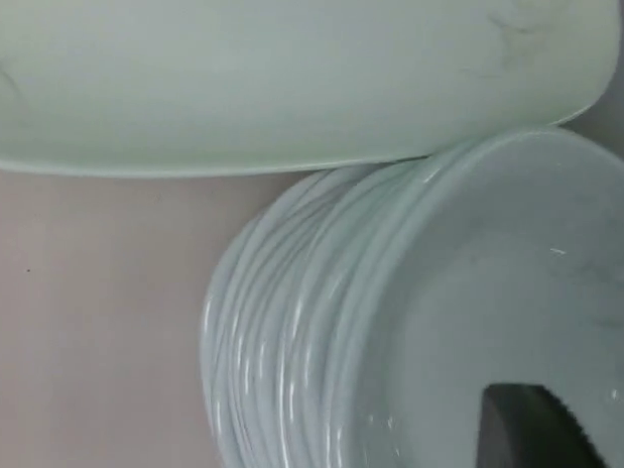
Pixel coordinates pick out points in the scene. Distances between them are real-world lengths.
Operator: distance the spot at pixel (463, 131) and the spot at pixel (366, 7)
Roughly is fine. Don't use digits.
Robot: forty-five millimetres
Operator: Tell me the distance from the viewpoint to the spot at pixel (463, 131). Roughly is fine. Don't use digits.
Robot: two hundred sixty-four millimetres
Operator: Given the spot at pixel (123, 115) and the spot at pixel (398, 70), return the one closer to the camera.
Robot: the spot at pixel (123, 115)
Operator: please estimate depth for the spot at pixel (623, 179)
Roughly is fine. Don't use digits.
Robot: two hundred fifty-six millimetres
